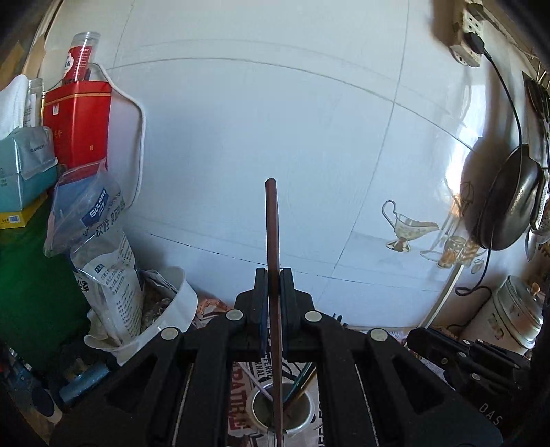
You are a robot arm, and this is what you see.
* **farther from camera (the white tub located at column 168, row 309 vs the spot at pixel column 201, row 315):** The spot at pixel column 201, row 315.
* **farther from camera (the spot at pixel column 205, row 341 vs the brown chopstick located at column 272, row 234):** The brown chopstick located at column 272, row 234.
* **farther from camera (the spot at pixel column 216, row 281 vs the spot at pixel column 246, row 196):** The spot at pixel column 216, row 281.
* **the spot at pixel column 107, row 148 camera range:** 258 mm.
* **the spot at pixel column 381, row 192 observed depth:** 273 mm.
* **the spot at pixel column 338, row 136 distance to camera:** 245 mm.
